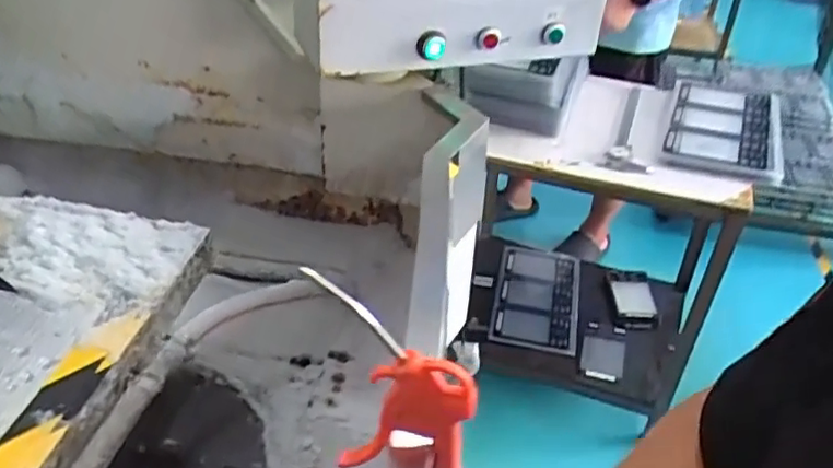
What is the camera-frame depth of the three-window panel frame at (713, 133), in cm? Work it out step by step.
Opposite edges: (663, 136), (783, 161)
Actual span across the view ≈ 25.7 cm
Apparent span = √((783 − 663)² + (161 − 136)²) = 123 px
Focal length ≈ 700 px
Depth = focal length × actual span / apparent span = 700 × 25.7 / 123 = 146.3 cm
